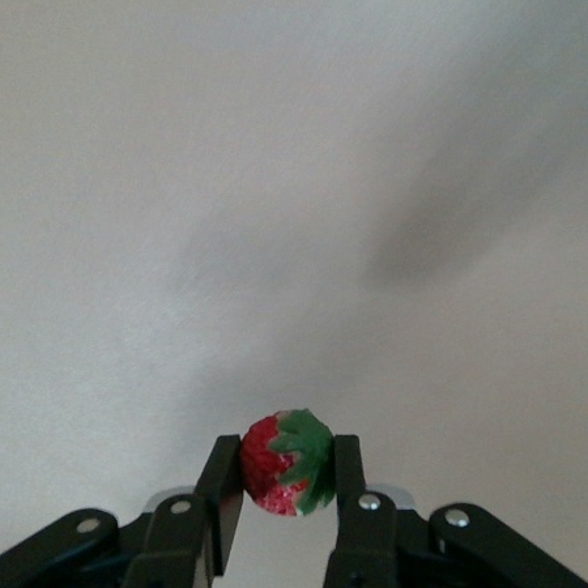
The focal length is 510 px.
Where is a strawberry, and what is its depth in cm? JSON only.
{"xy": [286, 447], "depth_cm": 14.7}
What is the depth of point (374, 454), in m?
0.277
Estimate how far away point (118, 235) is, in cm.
24.9
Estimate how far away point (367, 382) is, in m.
0.263
